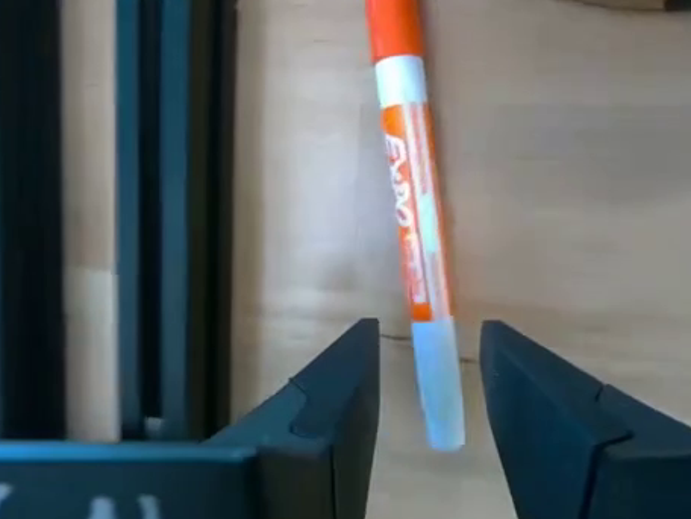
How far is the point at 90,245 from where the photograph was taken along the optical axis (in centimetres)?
13.4

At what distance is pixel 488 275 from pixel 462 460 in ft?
0.152

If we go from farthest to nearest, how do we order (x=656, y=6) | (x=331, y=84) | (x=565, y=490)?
(x=331, y=84)
(x=656, y=6)
(x=565, y=490)

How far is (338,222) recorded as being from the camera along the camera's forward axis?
0.122 meters

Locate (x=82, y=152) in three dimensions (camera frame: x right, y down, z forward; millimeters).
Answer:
(-67, -27, 132)

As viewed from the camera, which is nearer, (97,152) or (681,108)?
(681,108)

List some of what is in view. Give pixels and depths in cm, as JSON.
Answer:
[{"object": "white barrel", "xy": [412, 211], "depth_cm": 10.6}]

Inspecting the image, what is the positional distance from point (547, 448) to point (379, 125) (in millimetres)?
79

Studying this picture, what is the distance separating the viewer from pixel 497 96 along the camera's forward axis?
108 millimetres

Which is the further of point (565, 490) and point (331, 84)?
point (331, 84)

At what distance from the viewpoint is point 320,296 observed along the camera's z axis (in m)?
0.126

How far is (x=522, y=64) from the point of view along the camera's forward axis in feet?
0.347

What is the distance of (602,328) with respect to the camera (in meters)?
0.106

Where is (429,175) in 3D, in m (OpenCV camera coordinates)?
(0.019, -0.018, 0.106)

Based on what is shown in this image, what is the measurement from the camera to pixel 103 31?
0.128 metres

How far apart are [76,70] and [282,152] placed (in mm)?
57

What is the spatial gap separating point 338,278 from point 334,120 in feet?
0.126

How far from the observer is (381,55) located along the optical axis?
106mm
